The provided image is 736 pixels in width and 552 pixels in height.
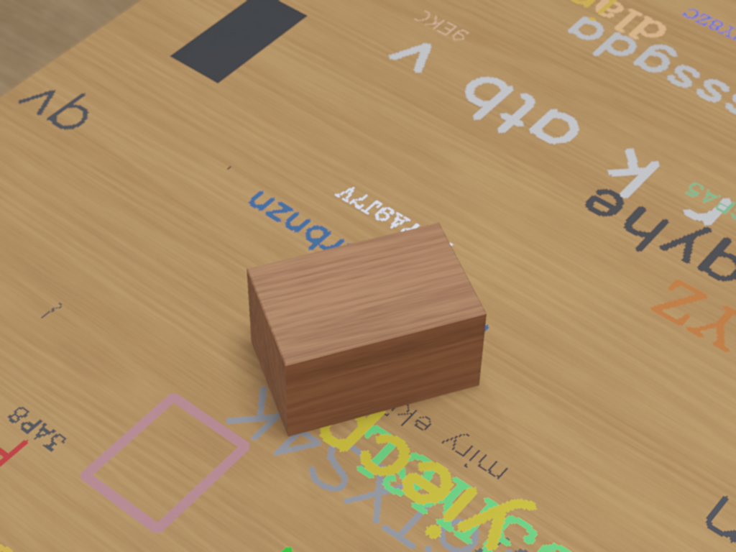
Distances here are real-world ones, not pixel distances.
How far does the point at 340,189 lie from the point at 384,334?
0.083 meters

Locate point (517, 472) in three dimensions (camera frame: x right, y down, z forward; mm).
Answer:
(36, 48, 389)

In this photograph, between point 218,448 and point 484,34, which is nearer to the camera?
point 218,448

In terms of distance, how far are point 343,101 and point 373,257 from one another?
0.309 ft

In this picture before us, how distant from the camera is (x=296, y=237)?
0.441 m

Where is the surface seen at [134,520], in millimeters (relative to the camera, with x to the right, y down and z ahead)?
(-55, 58, 379)

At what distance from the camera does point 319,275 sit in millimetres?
394

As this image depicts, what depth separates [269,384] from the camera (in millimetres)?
404

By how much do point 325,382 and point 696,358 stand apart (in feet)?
0.326

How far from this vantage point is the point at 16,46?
1.750m

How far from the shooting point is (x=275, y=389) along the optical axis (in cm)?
39.7

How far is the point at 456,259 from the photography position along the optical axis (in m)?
0.398

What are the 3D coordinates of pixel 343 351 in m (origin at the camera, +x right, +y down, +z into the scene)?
(-0.006, 0.018, 0.378)

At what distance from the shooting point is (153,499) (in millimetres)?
383

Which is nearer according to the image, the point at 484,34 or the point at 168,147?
the point at 168,147

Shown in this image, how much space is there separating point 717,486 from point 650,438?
20 millimetres

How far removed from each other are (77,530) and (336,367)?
71 millimetres

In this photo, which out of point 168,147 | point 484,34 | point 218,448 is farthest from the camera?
point 484,34

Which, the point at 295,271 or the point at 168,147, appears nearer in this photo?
the point at 295,271

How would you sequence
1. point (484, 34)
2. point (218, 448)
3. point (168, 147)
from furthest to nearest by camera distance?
point (484, 34) > point (168, 147) > point (218, 448)

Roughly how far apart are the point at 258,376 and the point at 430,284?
0.052 metres

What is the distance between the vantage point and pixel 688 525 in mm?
380

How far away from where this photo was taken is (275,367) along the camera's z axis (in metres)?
0.389
